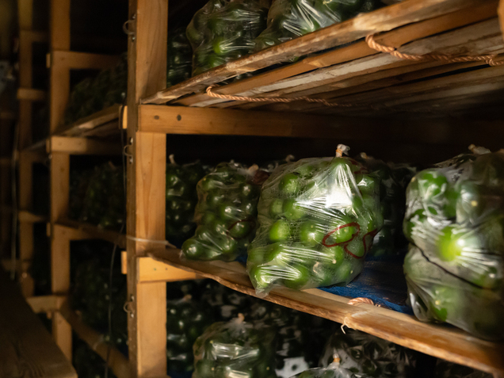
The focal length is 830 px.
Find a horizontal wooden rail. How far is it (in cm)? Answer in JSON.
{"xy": [246, 124], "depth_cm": 258.9}
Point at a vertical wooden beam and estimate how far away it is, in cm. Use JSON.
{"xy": [59, 245], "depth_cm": 406.8}
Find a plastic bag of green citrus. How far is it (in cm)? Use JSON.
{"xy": [465, 242], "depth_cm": 153.4}
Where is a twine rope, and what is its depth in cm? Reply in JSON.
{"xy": [441, 56], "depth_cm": 170.0}
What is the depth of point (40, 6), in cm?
483.4
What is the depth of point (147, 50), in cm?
259.9
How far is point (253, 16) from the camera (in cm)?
220.8
